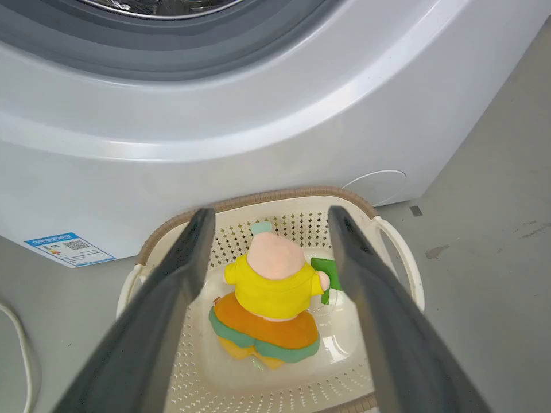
The camera is separated from the perforated cream basket at (x=286, y=194) by 36 cm.
The estimated depth of the spot at (x=427, y=107) from the camera is 29 cm.
The camera's distance to the spot at (x=515, y=112) is greater than its distance to the spot at (x=57, y=22) by 40 cm.
Of the spot at (x=141, y=223) and the spot at (x=263, y=122), the camera is closer to the spot at (x=263, y=122).
The spot at (x=316, y=148) lies at roughly 31 cm from the camera.
The perforated cream basket at (x=286, y=194) and the spot at (x=116, y=183) are 20 cm apart.
The depth of the spot at (x=116, y=183) is 30 cm.
